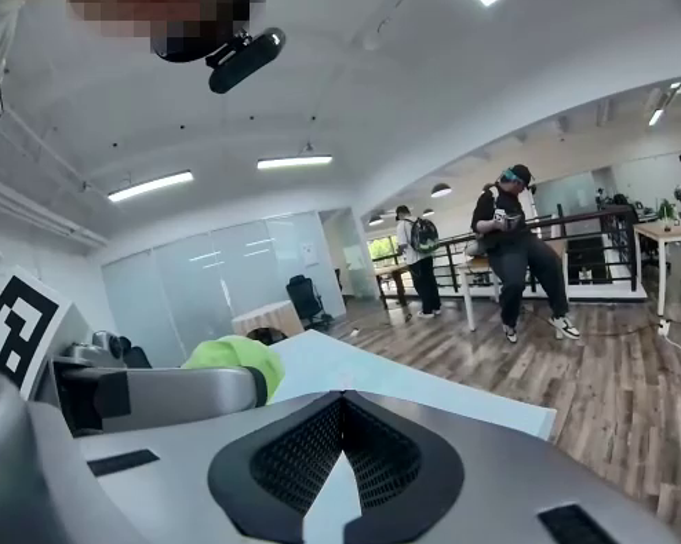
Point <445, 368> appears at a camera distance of 1.50 meters.
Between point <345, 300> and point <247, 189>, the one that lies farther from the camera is point <345, 300>.
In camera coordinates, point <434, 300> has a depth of 2.76 meters.
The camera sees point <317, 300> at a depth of 3.65 meters.
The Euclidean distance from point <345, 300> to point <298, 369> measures 4.72 meters.
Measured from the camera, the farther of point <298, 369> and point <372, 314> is point <372, 314>.
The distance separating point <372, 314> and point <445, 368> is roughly 2.13 meters.
